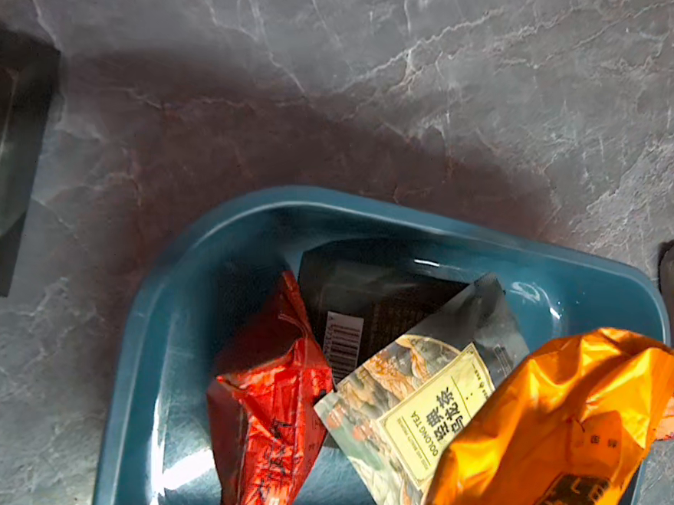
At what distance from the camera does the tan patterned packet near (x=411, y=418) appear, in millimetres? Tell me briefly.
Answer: Around 195 millimeters.
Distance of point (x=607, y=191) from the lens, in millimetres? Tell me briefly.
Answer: Around 296 millimeters.
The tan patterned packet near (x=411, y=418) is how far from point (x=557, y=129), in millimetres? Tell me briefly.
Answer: Just about 174 millimeters.
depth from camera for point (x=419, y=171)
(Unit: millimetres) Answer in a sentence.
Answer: It's roughly 247 millimeters from the lens.
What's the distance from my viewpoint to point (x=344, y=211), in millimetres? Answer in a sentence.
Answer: It's roughly 162 millimeters from the lens.
